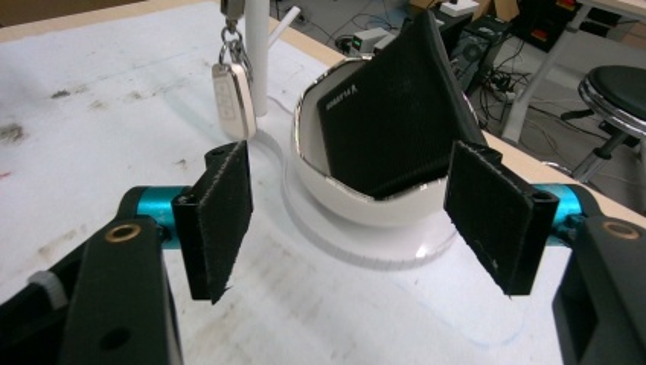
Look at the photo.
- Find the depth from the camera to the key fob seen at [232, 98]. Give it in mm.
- Approximately 274 mm.
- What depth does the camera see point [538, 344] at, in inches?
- 9.2 in.
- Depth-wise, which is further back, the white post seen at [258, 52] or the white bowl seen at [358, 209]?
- The white post is more distant.
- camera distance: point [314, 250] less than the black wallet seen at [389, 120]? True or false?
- False.
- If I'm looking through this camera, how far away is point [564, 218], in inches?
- 3.2 in or so.
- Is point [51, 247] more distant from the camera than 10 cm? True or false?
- True.
